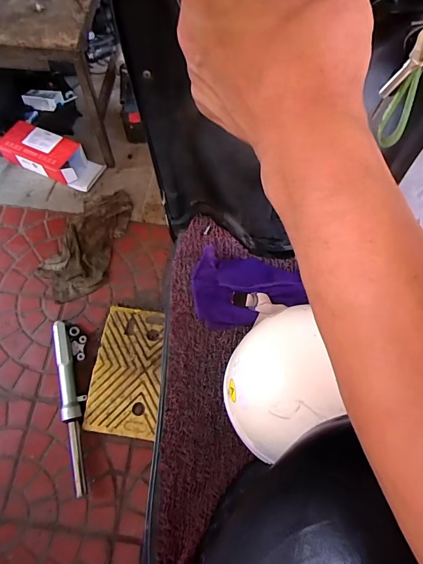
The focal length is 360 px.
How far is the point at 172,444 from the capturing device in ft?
1.736

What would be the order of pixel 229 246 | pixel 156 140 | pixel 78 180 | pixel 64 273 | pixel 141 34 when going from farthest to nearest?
pixel 78 180 > pixel 64 273 > pixel 229 246 > pixel 156 140 > pixel 141 34

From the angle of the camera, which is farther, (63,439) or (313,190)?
(63,439)

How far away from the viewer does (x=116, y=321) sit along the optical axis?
0.915 meters

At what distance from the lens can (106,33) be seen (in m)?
1.383

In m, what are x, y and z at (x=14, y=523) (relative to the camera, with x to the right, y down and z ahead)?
(-0.429, 0.527, 0.792)

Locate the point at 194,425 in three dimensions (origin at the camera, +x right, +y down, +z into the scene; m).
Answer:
(-0.025, 0.212, 0.536)

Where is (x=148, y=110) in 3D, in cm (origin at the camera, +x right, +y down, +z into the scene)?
(-8.5, -23.2, 49.3)

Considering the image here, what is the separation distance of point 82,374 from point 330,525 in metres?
0.770

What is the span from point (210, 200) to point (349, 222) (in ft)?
1.768

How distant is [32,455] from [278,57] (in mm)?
957

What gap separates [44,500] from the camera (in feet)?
2.672

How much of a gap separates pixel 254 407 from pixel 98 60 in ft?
4.548

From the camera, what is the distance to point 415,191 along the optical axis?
3.564 feet

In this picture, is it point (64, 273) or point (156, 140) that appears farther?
point (64, 273)

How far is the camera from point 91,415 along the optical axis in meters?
0.847

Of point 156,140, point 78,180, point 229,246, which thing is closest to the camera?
point 156,140

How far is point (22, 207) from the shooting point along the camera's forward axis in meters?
1.036

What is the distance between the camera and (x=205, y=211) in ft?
2.248

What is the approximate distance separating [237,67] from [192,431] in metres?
0.482

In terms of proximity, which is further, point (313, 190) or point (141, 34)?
point (141, 34)

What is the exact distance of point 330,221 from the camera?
0.154 m

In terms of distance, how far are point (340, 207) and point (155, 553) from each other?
0.511 metres
